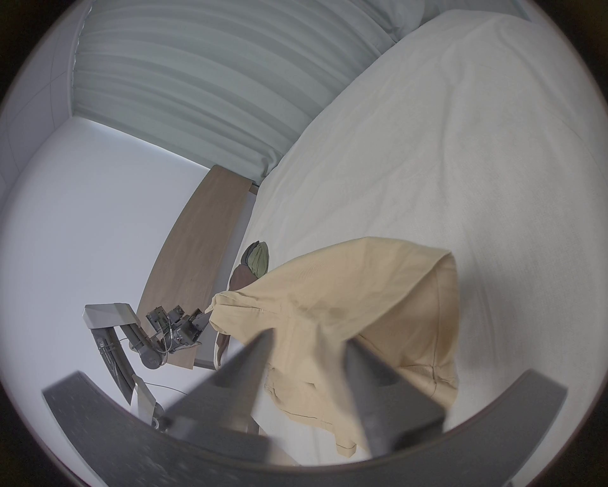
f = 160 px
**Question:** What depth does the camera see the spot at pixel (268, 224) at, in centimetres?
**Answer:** about 73.4 centimetres

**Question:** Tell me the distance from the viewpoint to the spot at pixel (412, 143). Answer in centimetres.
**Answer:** about 22.1 centimetres

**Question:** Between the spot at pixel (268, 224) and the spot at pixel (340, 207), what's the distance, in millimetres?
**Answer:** about 468 millimetres

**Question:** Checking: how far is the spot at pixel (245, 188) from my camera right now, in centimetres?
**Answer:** about 135.5 centimetres

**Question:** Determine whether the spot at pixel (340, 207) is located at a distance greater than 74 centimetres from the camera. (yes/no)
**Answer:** no

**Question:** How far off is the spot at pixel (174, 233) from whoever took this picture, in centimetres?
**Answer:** about 90.8 centimetres

